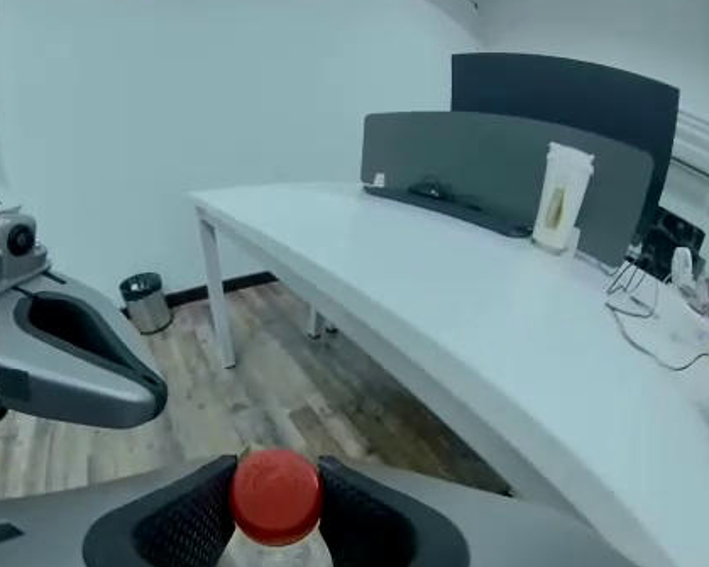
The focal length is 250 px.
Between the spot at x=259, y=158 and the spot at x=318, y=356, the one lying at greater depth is the spot at x=259, y=158.
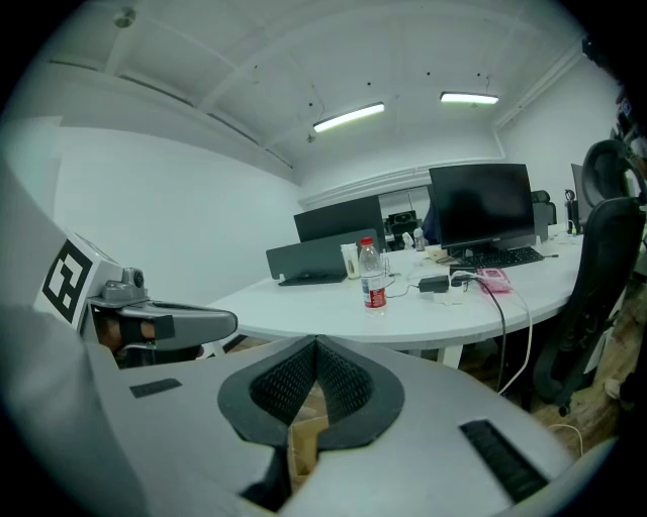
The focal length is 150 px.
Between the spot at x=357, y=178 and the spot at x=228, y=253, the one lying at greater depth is the spot at x=357, y=178.
